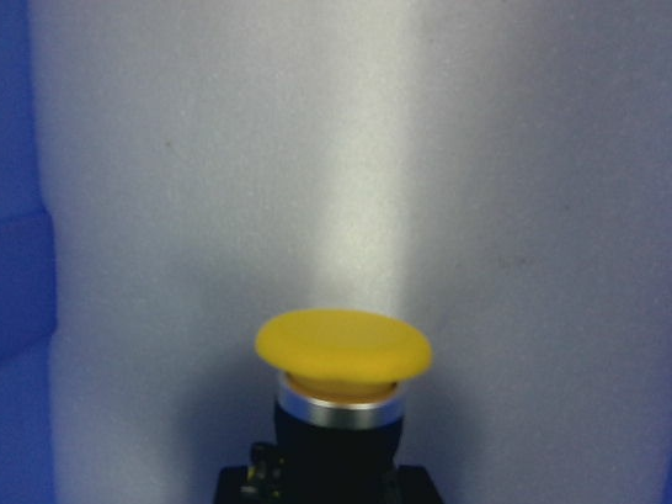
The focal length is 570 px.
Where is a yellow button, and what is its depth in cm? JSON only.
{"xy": [342, 351], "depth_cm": 14.4}
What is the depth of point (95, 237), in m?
0.18
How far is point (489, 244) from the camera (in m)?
0.17
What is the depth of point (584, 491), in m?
0.19
